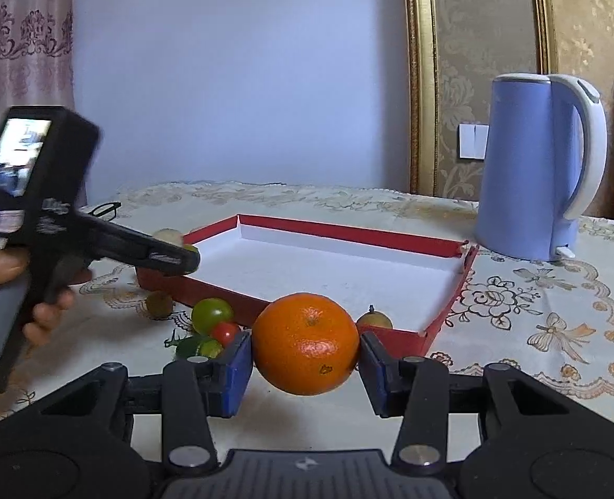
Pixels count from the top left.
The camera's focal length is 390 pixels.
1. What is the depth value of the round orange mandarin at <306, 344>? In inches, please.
4.7
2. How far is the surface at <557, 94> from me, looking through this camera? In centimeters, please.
36.6
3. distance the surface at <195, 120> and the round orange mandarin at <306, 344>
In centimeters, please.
122.0
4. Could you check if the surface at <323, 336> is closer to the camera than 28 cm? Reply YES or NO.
YES.
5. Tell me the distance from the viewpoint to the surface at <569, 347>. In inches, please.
10.2
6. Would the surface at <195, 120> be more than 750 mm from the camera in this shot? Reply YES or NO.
YES.
